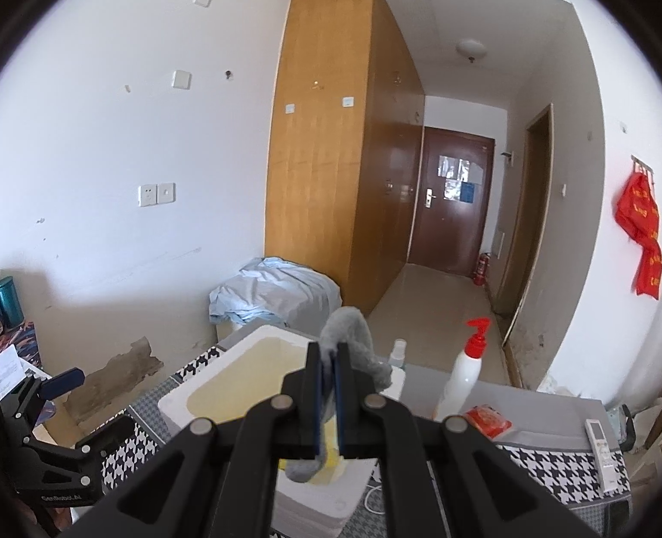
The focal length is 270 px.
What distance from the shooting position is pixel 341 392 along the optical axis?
8.3 centimetres

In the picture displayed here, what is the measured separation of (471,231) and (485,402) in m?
3.448

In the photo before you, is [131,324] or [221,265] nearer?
[131,324]

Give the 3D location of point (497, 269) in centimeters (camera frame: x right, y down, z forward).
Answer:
(195.8, -2.3, 266.7)

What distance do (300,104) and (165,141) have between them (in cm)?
80.1

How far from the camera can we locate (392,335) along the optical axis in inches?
77.12

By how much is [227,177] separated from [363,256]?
0.947 metres

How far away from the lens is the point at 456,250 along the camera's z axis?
3.461 m

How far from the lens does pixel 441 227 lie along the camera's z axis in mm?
3476

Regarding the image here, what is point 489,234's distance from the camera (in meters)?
3.192

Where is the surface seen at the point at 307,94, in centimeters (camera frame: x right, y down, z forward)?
(-12.9, -100.2, 127.5)

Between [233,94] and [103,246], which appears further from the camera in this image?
[233,94]

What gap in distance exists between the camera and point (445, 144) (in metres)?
3.132

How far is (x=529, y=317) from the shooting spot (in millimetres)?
1462

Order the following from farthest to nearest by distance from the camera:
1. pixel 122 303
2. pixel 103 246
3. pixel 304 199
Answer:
pixel 304 199 > pixel 122 303 > pixel 103 246

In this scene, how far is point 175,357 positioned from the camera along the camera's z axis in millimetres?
1135

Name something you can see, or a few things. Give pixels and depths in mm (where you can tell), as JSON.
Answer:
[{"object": "remote", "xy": [600, 454]}, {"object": "white pump bottle", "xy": [464, 372], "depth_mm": 295}, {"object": "red packet", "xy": [488, 420], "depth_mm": 325}]

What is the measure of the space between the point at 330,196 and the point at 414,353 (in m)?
1.217
